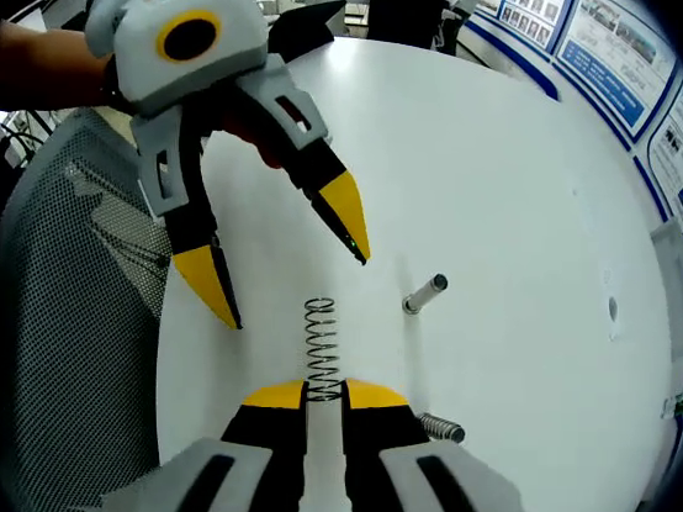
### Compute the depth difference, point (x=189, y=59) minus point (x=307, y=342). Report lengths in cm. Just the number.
-11.4

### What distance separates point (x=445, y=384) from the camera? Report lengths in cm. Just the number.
18.6

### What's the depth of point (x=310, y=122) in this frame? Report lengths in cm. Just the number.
12.3

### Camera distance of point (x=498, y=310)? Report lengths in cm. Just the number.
21.7

